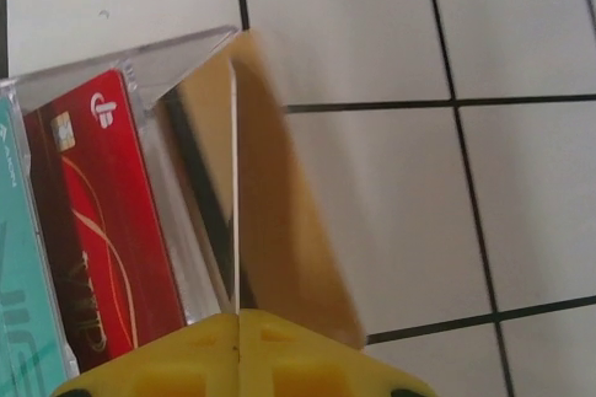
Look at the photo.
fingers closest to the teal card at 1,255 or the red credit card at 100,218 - the red credit card
